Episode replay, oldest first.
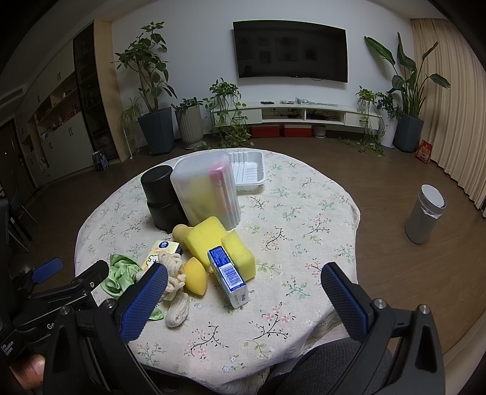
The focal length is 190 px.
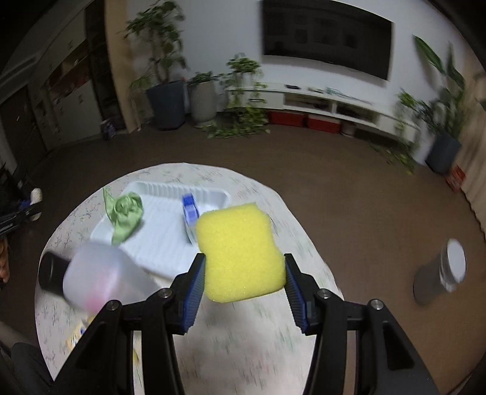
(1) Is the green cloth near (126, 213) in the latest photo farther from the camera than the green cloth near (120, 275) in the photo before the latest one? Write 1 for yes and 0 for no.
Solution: 1
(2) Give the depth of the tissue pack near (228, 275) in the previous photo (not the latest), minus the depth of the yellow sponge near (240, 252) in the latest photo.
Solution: 4.1 inches.
